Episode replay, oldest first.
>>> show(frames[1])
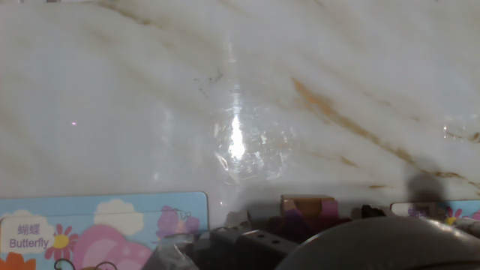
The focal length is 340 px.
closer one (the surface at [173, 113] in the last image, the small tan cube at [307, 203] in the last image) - the small tan cube at [307, 203] in the last image
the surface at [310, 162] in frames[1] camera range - 23cm
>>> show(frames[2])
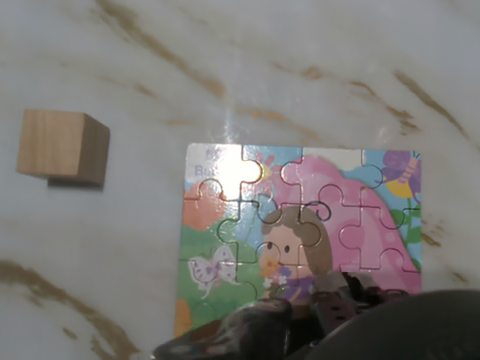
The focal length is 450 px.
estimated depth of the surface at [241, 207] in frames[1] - 23cm
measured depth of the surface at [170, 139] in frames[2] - 24cm
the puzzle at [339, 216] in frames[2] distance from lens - 22cm
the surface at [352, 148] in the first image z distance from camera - 23cm
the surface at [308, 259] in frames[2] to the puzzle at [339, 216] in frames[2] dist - 3cm
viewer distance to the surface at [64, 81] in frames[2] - 25cm
